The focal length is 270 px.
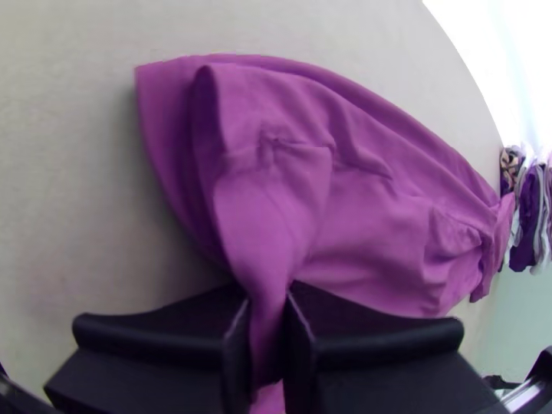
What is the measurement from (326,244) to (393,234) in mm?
52

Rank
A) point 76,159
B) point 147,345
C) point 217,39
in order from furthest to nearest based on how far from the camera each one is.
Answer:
point 217,39
point 76,159
point 147,345

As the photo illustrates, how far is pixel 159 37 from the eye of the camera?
0.09 m

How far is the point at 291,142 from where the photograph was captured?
102 mm

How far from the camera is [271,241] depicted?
0.298 feet

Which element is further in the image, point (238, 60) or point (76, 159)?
point (238, 60)

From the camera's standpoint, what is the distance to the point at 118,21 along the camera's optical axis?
7.4 centimetres

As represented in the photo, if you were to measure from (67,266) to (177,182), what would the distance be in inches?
2.12

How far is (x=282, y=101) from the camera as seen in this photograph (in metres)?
0.10

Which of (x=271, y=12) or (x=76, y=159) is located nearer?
(x=76, y=159)

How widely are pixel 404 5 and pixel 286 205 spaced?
271 millimetres

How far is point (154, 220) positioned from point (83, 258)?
3.2 cm

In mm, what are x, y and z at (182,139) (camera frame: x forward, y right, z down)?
(89, -34, -25)

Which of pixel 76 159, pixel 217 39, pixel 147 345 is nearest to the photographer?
pixel 147 345

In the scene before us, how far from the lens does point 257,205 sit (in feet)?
0.31

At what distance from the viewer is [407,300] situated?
0.18 metres

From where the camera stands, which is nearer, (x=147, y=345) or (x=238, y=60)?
(x=147, y=345)

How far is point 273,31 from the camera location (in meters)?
0.12

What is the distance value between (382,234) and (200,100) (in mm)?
116

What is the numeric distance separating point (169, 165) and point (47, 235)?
0.05 meters

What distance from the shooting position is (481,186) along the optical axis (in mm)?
279

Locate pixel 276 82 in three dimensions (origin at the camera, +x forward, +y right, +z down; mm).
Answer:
(99, 0, -50)

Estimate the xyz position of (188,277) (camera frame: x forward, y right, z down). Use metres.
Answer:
(0.100, -0.035, 0.028)
